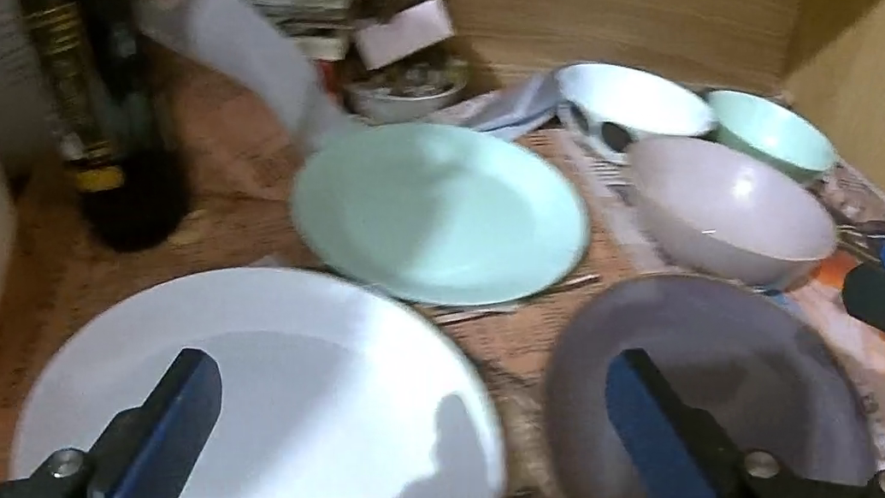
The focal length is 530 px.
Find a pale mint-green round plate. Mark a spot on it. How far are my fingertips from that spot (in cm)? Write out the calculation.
Where the fingertips would meet: pixel (411, 344), depth: about 13.1 cm
Pale mint-green round plate: pixel (439, 215), depth: about 33.9 cm
Forward = object depth - fingertip depth = 33.9 - 13.1 = 20.8 cm
Right of the fingertips: about 1.8 cm
Down from the fingertips: about -3.0 cm
Straight-line distance = sqrt(forward^2 + right^2 + down^2) = sqrt(20.8^2 + 1.8^2 + (-3.0)^2) = 21.1 cm
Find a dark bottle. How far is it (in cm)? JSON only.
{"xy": [116, 141], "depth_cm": 25.9}
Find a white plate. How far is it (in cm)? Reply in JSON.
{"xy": [345, 489], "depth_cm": 18.6}
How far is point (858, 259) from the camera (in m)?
0.320
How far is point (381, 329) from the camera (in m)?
0.239
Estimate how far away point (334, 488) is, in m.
0.186
